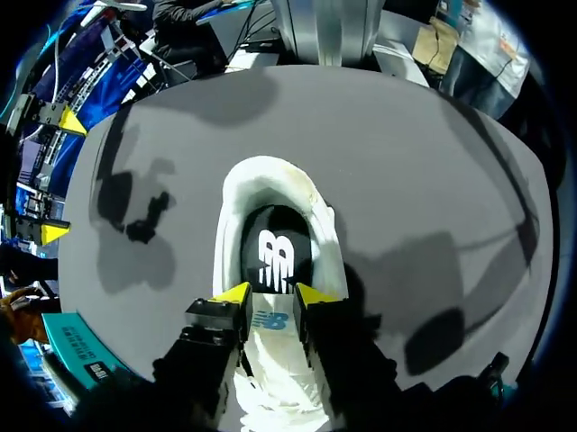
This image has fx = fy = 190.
1. Say the depth of pixel [373, 236]. No need to be exact. Spell it out.
one hundred eighty-three millimetres
2. Camera-to-pixel [299, 85] range? No need to be exact. Spell it out.
two hundred forty-one millimetres
3. Tell me the distance from the camera to pixel [398, 259]. No need to be exact. Spell it out.
one hundred seventy-three millimetres
4. Of pixel [373, 269] and pixel [187, 115], which sits deeper in the scene?
pixel [187, 115]
5. Tell me the distance from the camera to pixel [124, 238]. No need to be exact. Spell it out.
two hundred thirty-eight millimetres
